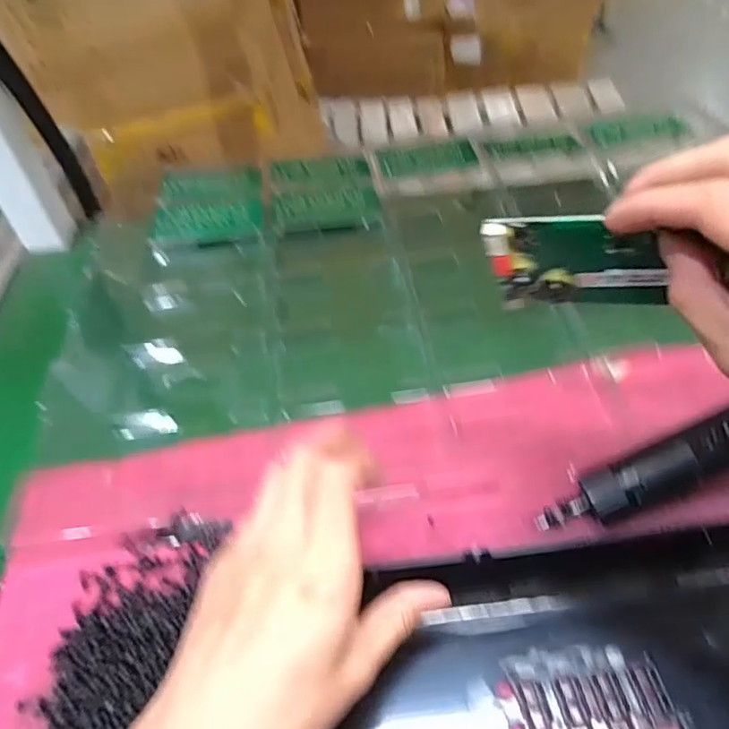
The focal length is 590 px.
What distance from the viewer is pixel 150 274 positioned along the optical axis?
1.726 feet

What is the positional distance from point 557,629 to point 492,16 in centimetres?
217.7

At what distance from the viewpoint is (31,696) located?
0.309 metres

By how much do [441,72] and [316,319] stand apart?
1.976m

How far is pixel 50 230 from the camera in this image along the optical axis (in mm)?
557

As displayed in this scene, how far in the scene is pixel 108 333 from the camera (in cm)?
47.3

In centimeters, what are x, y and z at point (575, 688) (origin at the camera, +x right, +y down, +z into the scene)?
(10.6, 16.3, 29.7)

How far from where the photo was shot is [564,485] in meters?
0.366

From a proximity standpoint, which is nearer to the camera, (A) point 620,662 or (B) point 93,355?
(A) point 620,662

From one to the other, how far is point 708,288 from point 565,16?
6.921 ft

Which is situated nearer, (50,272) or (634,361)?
(634,361)

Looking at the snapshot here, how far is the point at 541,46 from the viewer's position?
2010 mm

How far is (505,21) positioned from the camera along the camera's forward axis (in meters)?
2.006

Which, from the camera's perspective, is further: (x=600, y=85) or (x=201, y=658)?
(x=600, y=85)

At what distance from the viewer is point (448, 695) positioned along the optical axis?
0.987 feet

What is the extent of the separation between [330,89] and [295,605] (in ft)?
7.199

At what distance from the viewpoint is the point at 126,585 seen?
34.8 cm

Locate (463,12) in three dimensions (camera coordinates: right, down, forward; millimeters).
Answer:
(341, -1210, 2028)

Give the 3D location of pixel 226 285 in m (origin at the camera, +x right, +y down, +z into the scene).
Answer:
(-0.121, -0.069, 0.516)

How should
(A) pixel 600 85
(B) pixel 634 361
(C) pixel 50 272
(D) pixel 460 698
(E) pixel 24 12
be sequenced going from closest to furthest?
(D) pixel 460 698 → (B) pixel 634 361 → (C) pixel 50 272 → (E) pixel 24 12 → (A) pixel 600 85

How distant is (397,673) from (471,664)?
3.9cm

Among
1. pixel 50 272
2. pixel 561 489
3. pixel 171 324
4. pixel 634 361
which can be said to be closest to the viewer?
pixel 561 489

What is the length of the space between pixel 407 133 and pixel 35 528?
182.6cm
